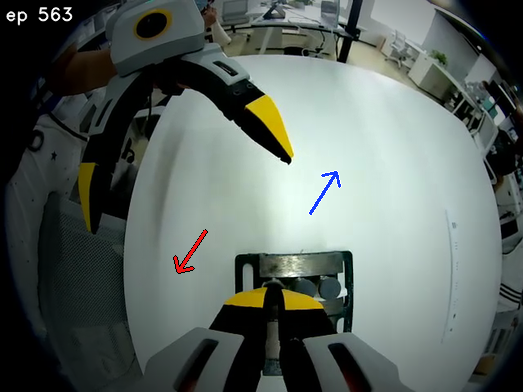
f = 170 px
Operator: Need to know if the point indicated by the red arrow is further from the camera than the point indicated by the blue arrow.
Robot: Nope.
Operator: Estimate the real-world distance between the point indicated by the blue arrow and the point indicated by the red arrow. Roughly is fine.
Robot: 249 mm.
